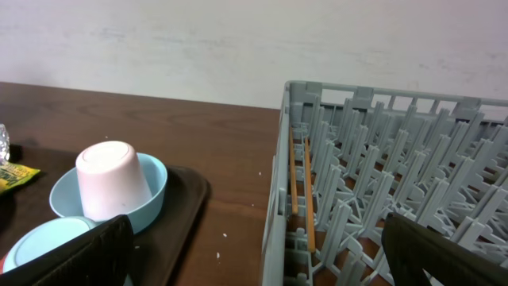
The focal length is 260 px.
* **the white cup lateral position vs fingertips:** Left: 13.7 cm
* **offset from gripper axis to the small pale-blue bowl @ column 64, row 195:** Left: 20.4 cm, down: 9.7 cm
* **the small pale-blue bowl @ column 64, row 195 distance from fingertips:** 27.3 cm
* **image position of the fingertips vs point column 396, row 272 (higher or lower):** Higher
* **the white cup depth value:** 25.6 cm
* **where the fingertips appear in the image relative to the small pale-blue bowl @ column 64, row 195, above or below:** Below
